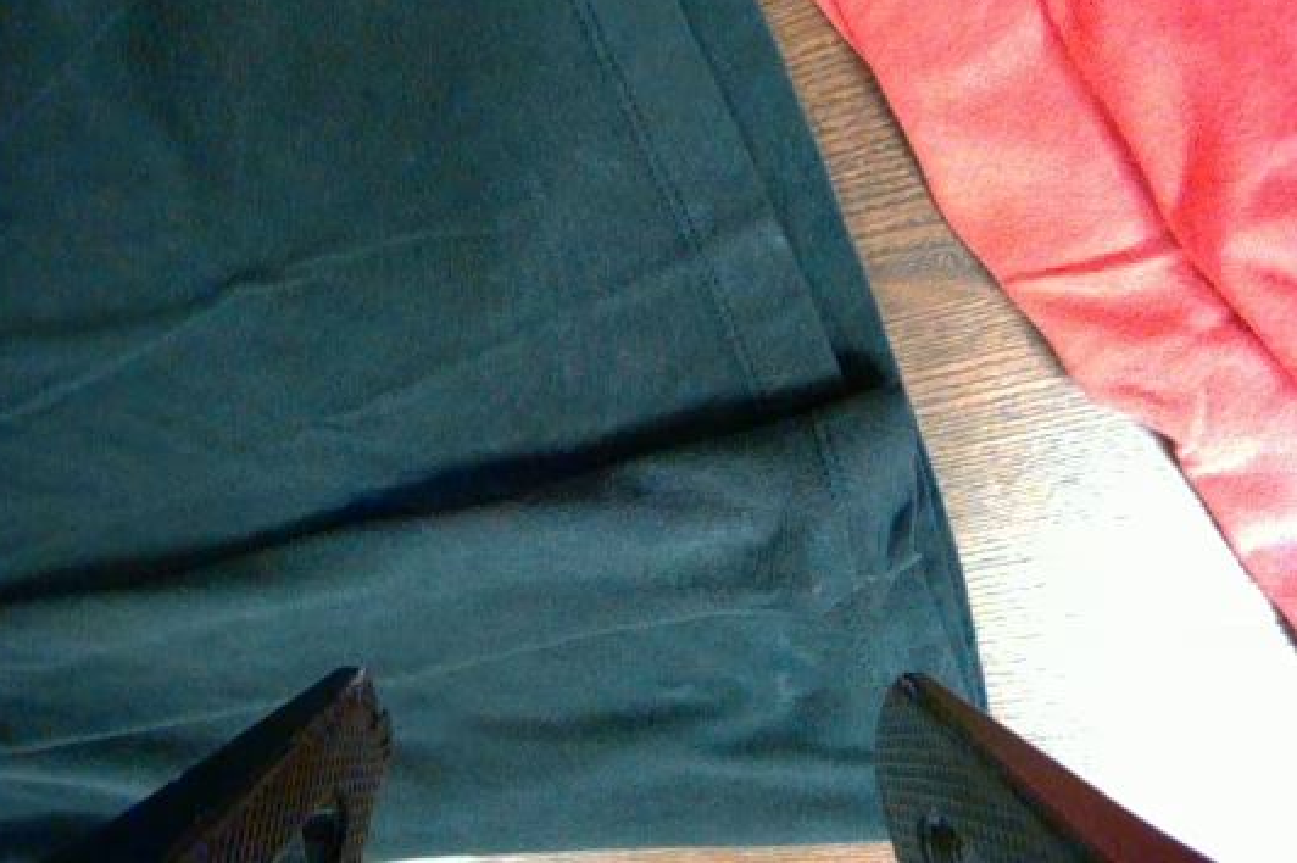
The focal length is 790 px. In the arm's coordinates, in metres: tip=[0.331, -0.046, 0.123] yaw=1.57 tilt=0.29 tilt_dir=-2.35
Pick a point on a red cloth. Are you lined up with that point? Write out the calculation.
Red cloth: at (1159, 127)
Spot straight below the gripper: (732, 444)
Error right in the image ≈ 0.086 m
Error up in the image ≈ 0.078 m
Image right, in the arm's axes = (cos(yaw), sin(yaw)) = (cos(1.57), sin(1.57)) = (0.001, 1.000)
Image up, in the arm's axes = (-sin(yaw), cos(yaw)) = (-1.000, 0.001)
Move = error right · image right + error up · image up = 0.086 · (0.001, 1.000) + 0.078 · (-1.000, 0.001) = (-0.078, 0.086) m
Target = tip + move = (0.331, -0.046) + (-0.078, 0.086) = (0.253, 0.040) m
Distance to move = √((-0.078)² + 0.086²) = 0.116 m
Lined up (within 0.02 m)? 0.116 ≥ 0.02, so no
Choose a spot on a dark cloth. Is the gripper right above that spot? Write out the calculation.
Dark cloth: at (379, 374)
Spot straight below the gripper: (732, 444)
Error right in the image ≈ -0.108 m
Error up in the image ≈ 0.016 m
Image right, in the arm's axes = (cos(yaw), sin(yaw)) = (cos(1.57), sin(1.57)) = (0.001, 1.000)
Image up, in the arm's axes = (-sin(yaw), cos(yaw)) = (-1.000, 0.001)
Move = error right · image right + error up · image up = -0.108 · (0.001, 1.000) + 0.016 · (-1.000, 0.001) = (-0.016, -0.108) m
Target = tip + move = (0.331, -0.046) + (-0.016, -0.108) = (0.315, -0.154) m
Distance to move = √((-0.016)² + (-0.108)²) = 0.109 m
Lined up (within 0.02 m)? 0.109 ≥ 0.02, so no
